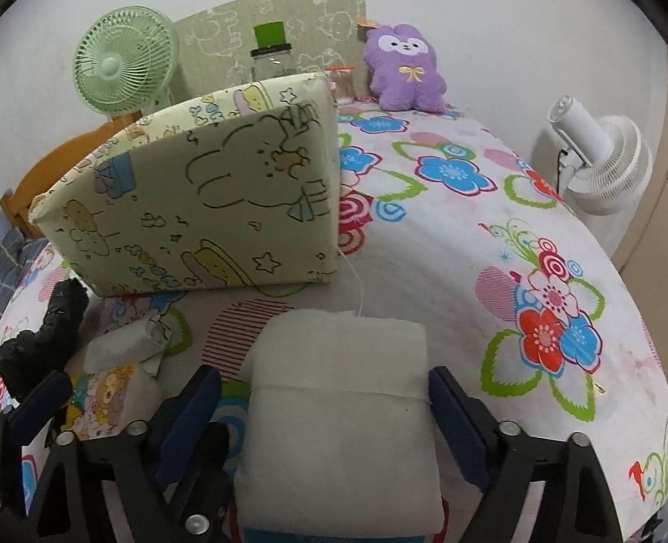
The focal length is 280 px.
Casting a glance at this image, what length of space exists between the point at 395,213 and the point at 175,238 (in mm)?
150

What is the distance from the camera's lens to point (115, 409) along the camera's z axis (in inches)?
3.37

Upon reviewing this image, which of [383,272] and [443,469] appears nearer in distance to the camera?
[443,469]

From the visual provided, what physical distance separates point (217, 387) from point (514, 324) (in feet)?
0.492

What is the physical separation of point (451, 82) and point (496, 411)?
0.660m

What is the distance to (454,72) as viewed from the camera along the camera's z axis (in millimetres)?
477

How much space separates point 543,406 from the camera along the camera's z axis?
0.315ft

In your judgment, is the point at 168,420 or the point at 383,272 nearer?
the point at 168,420

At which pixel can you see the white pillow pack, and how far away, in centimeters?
[339,419], 8.5 centimeters

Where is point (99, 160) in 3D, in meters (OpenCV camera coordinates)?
(-0.194, -0.099, 0.163)

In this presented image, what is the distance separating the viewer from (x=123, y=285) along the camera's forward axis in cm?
15.6

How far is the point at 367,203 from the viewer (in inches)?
8.52

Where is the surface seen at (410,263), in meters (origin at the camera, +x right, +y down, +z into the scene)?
(0.046, -0.005, 0.168)

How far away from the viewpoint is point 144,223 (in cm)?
12.0

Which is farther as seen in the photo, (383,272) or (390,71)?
(390,71)

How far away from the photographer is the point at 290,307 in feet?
0.501

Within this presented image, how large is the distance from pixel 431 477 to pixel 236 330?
118mm

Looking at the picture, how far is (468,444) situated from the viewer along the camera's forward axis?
65 millimetres
